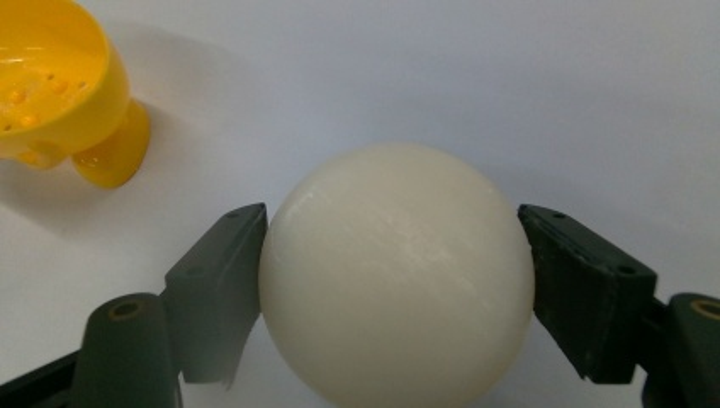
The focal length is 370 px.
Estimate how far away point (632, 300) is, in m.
0.07
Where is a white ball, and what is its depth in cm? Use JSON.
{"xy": [398, 283], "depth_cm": 7.4}
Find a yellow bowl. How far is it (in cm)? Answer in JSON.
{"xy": [70, 114], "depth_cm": 13.5}
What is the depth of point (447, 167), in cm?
8.4
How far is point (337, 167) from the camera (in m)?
0.08
